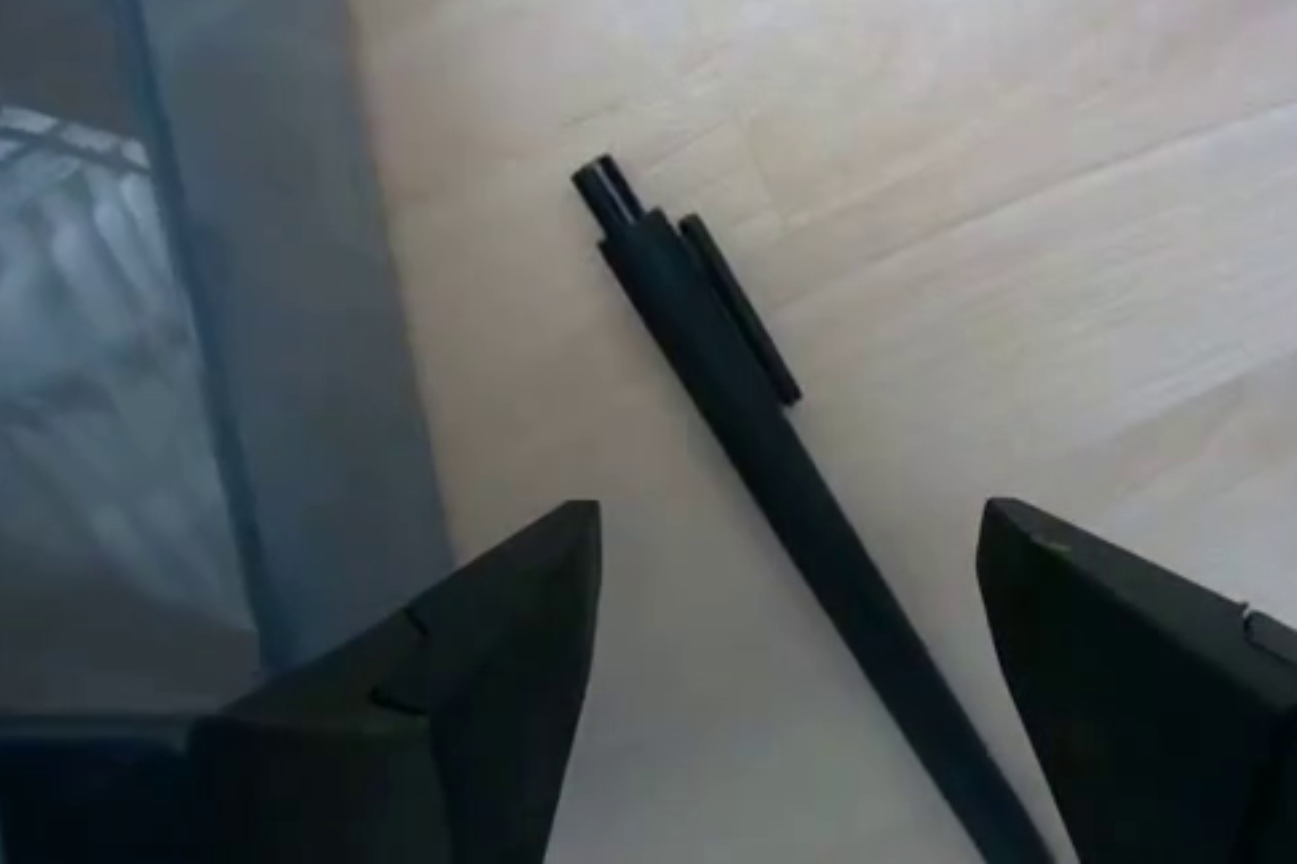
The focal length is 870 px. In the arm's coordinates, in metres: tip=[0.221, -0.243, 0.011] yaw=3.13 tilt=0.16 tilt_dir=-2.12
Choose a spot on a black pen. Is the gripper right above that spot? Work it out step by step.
Black pen: at (766, 461)
Spot straight below the gripper: (748, 479)
Error right in the picture ≈ 0.003 m
Error up in the picture ≈ 0.003 m
Picture right, in the arm's axes = (cos(yaw), sin(yaw)) = (cos(3.13), sin(3.13)) = (-1.000, 0.012)
Picture up, in the arm's axes = (-sin(yaw), cos(yaw)) = (-0.012, -1.000)
Move = error right * picture right + error up * picture up = 0.003 * (-1.000, 0.012) + 0.003 * (-0.012, -1.000) = (-0.003, -0.003) m
Target = tip + move = (0.221, -0.243) + (-0.003, -0.003) = (0.218, -0.246) m
Distance to move = sqrt((-0.003)^2 + (-0.003)^2) = 0.004 m
Lined up (within 0.02 m)? 0.004 < 0.02, so yes
